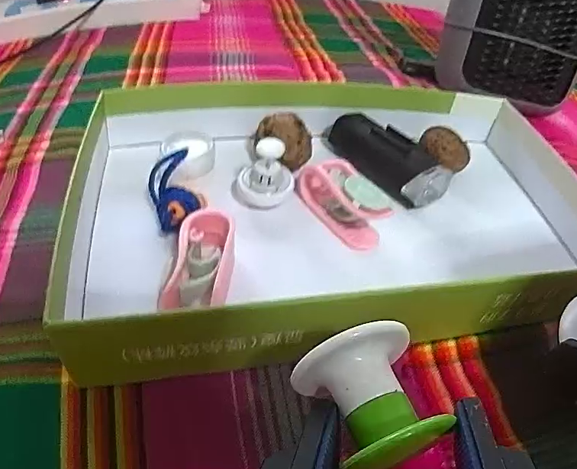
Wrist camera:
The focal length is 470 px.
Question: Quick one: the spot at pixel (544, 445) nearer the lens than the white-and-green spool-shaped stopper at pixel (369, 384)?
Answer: No

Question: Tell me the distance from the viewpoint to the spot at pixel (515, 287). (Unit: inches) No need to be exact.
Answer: 6 inches or so.

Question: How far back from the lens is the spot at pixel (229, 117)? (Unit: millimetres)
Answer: Depth: 248 millimetres.

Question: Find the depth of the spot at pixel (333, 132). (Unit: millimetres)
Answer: Somewhere near 250 millimetres.

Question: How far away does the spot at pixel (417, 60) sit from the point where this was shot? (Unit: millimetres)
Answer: The depth is 374 millimetres.

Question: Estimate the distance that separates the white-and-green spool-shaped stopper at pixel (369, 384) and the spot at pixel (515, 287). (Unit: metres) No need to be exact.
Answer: It's about 0.08 metres.

